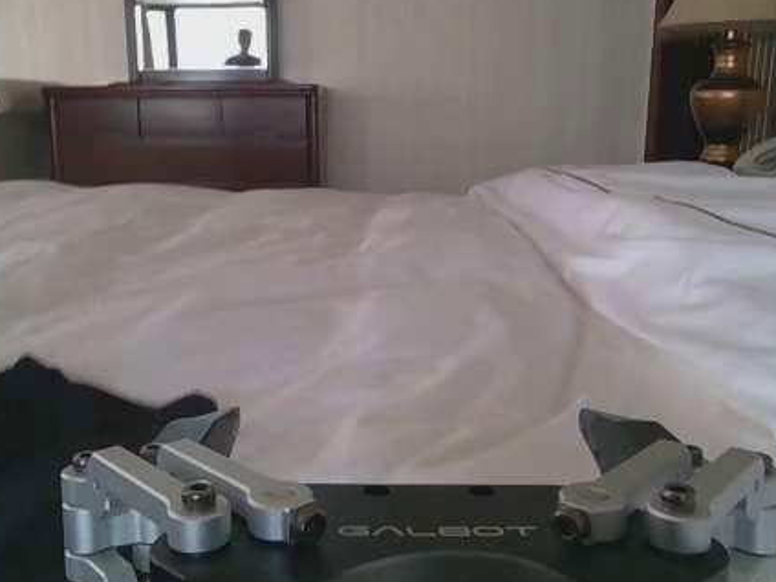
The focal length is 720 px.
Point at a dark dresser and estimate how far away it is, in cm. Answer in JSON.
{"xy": [229, 134], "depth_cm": 299.9}
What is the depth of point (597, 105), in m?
3.426
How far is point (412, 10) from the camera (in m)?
3.344
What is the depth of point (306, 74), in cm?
341.4
